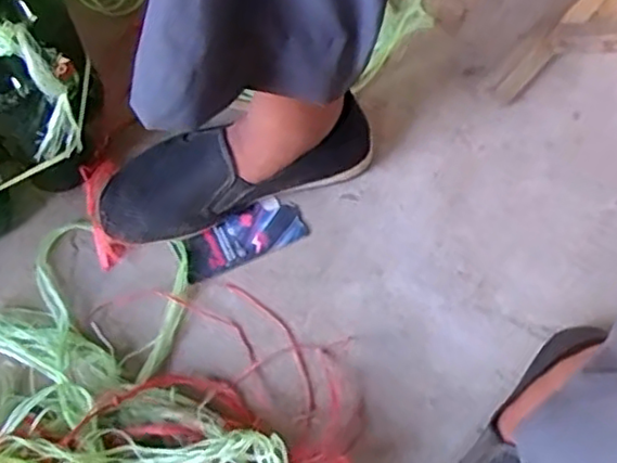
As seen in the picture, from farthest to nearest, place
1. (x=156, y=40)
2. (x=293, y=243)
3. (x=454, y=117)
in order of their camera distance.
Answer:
(x=454, y=117) > (x=293, y=243) > (x=156, y=40)

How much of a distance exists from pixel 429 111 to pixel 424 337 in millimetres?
227

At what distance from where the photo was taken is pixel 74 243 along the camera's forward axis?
59.7cm

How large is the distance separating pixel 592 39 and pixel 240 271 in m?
0.386

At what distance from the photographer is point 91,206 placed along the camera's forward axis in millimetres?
584

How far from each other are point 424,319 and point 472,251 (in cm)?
7.6

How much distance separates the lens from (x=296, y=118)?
546mm

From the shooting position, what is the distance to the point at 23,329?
56.2 cm

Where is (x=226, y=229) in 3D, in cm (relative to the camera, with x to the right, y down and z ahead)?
(-7.4, -0.3, 61.2)

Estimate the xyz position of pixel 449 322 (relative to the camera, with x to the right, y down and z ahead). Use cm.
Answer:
(11.5, 7.4, 59.6)

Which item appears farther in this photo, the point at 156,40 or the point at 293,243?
the point at 293,243

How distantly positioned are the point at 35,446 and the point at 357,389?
247mm

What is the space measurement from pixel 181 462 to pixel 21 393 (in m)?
0.160

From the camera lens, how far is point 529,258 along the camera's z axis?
623mm

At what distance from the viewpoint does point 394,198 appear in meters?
0.638

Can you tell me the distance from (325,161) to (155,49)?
23.8 cm

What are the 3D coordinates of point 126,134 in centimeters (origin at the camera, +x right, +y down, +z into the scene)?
(-17.3, -9.2, 63.4)

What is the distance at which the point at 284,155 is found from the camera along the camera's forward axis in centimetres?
56.2

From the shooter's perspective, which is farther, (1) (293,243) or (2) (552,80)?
(2) (552,80)

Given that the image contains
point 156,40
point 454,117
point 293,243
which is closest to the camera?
point 156,40

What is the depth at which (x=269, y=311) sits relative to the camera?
59.4cm

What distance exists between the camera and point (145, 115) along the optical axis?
41.2 cm

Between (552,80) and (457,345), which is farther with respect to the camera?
(552,80)
